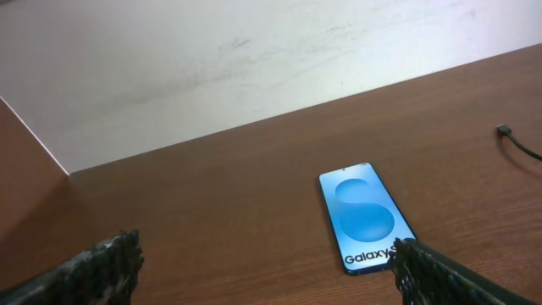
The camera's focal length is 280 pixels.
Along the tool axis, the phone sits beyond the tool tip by 161 millimeters.
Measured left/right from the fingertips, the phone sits 106 millimeters right.
